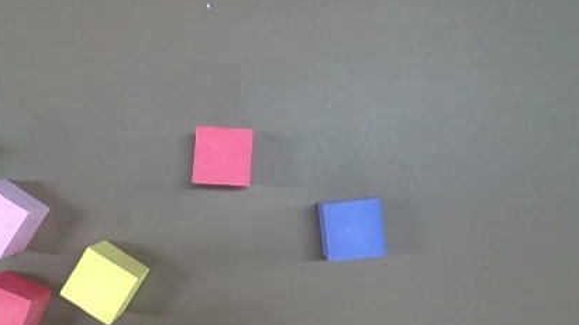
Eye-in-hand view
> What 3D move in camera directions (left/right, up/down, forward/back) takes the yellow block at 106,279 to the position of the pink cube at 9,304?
left by 0.105 m, down by 0.028 m, forward by 0.006 m
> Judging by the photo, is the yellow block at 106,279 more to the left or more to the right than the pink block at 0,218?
right
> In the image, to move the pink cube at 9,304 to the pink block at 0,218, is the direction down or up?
up
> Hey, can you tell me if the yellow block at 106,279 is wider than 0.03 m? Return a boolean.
true
